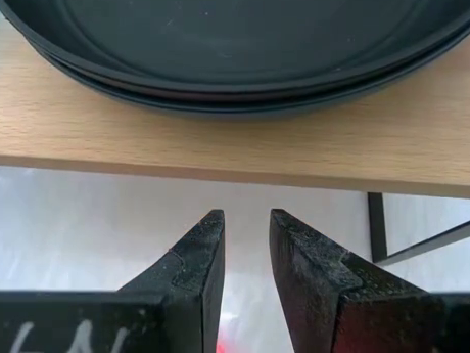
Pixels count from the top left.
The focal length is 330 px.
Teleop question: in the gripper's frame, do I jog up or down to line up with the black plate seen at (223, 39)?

In the end effector's frame, the vertical direction toward the black plate seen at (223, 39) is up.

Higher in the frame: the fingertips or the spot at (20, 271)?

In the frame, the fingertips appear higher than the spot at (20, 271).

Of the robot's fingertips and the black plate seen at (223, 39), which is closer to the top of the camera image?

The black plate seen at (223, 39) is nearer the top of the camera image than the robot's fingertips.

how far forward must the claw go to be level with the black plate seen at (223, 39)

The along-axis distance from the fingertips to the black plate seen at (223, 39) works out to 5.1cm.

